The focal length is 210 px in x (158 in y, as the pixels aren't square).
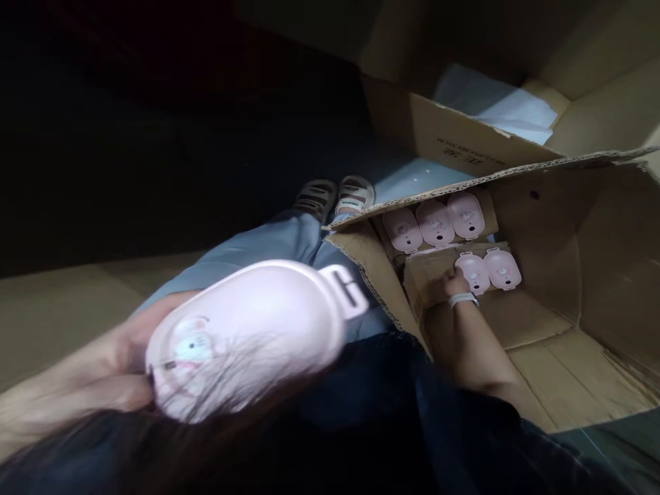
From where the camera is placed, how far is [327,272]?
135 millimetres

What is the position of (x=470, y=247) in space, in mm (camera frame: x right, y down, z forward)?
(425, 3, 575)

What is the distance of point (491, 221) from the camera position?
1.760ft

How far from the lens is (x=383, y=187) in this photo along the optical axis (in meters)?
0.669

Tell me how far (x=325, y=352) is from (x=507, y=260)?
66.9 cm

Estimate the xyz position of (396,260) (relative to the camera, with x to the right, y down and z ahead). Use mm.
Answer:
(212, 59, 686)

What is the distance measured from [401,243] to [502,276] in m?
0.355

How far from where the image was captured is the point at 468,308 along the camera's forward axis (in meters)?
0.376

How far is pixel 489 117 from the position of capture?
47.6 centimetres

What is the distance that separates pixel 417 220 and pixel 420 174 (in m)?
0.210

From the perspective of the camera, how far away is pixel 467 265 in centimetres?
58.7

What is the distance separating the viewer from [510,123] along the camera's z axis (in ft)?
1.534

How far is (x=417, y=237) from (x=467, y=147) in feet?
1.044

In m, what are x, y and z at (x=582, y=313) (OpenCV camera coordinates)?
(0.546, 0.202, 0.325)

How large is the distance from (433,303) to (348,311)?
63.1cm

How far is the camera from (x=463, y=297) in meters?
0.395

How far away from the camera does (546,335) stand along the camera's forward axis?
371mm

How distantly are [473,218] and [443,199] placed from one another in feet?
0.365
